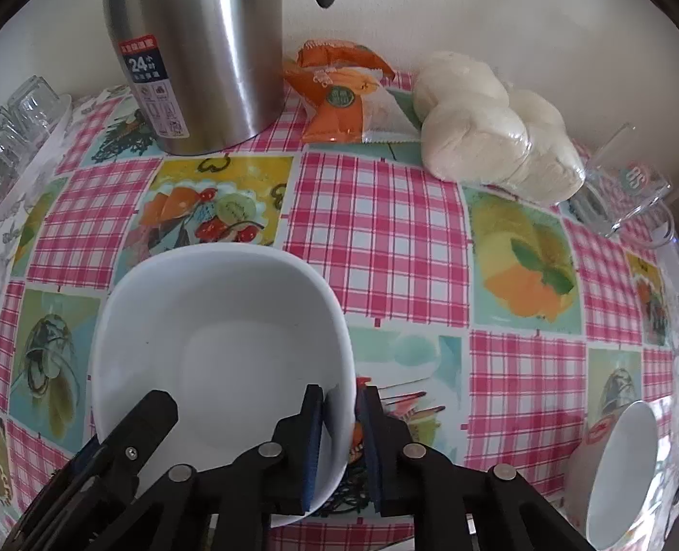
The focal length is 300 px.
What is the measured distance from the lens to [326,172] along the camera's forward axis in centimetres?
20.6

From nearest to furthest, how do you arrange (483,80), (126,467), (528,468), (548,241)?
(126,467)
(528,468)
(483,80)
(548,241)

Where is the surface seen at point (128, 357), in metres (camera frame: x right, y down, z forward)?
(-0.097, 0.034, 0.107)

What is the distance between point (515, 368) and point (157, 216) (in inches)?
10.68

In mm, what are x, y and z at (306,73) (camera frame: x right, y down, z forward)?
(-26, -170, 205)

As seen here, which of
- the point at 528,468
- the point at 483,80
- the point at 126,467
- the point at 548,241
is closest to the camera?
the point at 126,467

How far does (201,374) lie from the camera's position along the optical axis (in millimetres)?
141

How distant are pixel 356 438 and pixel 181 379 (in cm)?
10.2

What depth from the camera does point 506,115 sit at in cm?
15.9

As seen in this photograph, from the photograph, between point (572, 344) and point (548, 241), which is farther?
point (548, 241)

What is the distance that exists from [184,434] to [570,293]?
0.958 feet

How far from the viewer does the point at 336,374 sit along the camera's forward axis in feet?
0.327

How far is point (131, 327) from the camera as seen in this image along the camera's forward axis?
109 millimetres

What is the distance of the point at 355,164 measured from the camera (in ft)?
0.695

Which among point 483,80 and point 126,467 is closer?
point 126,467

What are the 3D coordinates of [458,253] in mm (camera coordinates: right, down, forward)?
(81, -17, 191)

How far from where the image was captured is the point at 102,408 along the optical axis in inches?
3.27

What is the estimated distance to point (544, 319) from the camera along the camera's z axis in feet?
0.592

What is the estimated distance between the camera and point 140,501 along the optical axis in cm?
4.4

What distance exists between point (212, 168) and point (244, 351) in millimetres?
143

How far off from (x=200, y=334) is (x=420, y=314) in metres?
0.128

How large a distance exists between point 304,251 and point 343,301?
0.129 ft

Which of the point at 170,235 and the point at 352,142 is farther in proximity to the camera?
the point at 352,142
